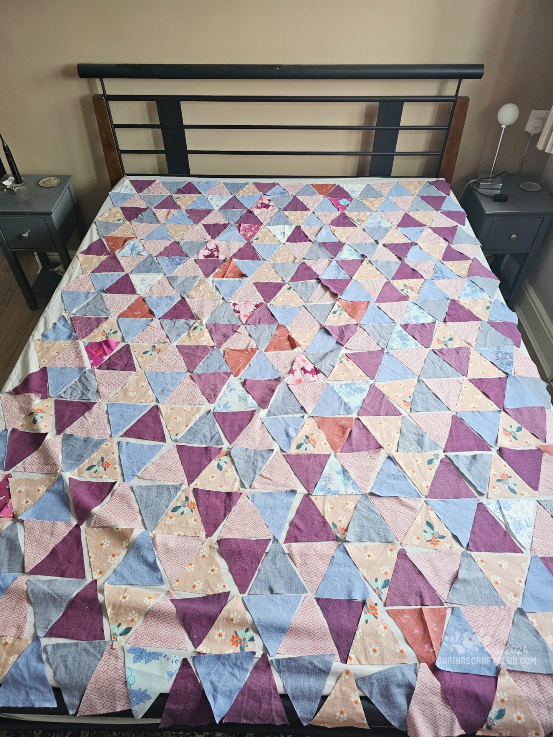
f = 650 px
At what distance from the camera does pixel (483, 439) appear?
approx. 1.806 metres

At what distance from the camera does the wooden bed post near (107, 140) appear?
approx. 2.705 metres

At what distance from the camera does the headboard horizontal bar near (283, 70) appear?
approx. 2.543 metres

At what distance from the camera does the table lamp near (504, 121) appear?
approx. 2.531 metres

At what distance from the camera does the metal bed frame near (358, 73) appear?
approx. 2.528 metres

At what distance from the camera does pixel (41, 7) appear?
approx. 2.477 metres

